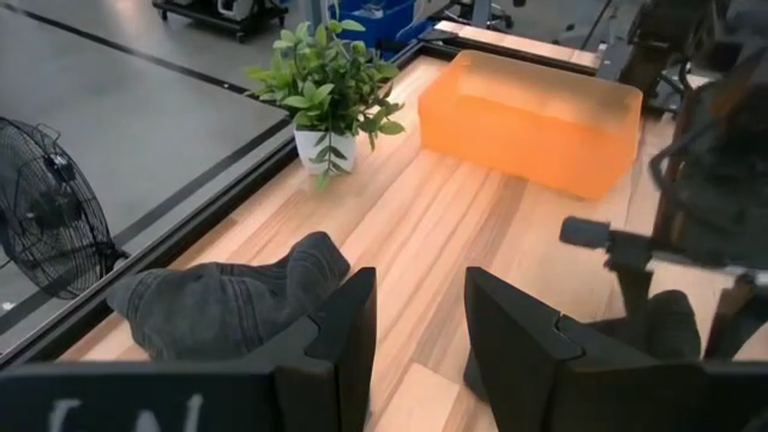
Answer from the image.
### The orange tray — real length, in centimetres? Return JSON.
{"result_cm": 24.5}

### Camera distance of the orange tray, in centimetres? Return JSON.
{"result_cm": 41.7}

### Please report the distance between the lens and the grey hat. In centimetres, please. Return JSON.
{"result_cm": 27.8}

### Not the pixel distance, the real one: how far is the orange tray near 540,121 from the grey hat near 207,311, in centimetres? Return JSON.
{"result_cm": 36.9}

